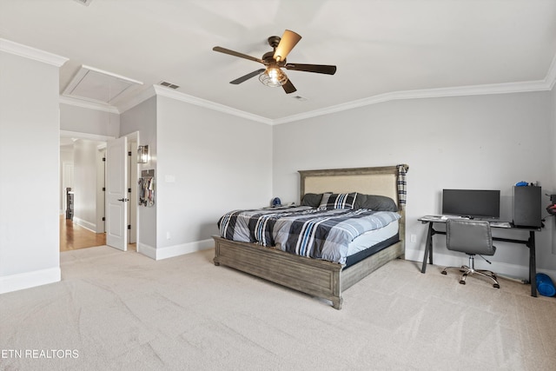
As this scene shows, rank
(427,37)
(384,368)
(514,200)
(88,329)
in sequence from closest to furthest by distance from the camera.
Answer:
1. (384,368)
2. (88,329)
3. (427,37)
4. (514,200)

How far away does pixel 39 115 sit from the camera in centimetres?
316

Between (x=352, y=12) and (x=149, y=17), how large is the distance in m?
1.79

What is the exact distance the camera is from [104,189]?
655cm

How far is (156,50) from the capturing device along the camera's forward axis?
3074 mm

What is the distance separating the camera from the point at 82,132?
15.7 ft

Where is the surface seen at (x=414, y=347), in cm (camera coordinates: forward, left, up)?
(201, -100, -118)

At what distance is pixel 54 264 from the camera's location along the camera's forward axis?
3275 mm

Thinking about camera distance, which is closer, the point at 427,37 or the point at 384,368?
the point at 384,368

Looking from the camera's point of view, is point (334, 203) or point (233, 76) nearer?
point (233, 76)

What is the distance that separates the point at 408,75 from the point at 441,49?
2.32ft

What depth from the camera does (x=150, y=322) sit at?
2.32 meters

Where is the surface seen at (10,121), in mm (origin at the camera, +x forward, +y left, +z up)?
(2988, 2911, 701)

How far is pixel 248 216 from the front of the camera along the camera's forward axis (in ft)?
11.6

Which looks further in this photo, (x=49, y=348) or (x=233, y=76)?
(x=233, y=76)

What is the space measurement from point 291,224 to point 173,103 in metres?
2.93

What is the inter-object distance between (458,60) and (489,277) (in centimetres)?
266

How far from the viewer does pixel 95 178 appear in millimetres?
6789

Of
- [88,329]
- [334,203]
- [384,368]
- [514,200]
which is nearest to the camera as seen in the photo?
[384,368]

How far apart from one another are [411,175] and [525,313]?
7.39 ft

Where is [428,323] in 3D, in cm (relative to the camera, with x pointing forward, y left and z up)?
(234, -129, -118)

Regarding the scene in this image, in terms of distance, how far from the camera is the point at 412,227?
4.30 meters

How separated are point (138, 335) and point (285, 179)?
4354 mm
